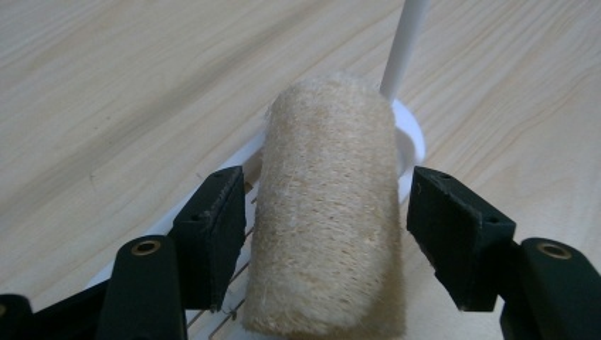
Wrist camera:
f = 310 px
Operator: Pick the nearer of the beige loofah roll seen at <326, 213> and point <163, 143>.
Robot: beige loofah roll seen at <326, 213>
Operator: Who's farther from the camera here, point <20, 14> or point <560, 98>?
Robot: point <20, 14>
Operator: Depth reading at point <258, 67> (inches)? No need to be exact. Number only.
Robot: 7
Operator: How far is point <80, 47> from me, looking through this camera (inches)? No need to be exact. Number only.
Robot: 7
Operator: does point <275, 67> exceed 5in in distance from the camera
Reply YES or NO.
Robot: YES
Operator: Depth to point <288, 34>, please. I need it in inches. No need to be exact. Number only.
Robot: 7
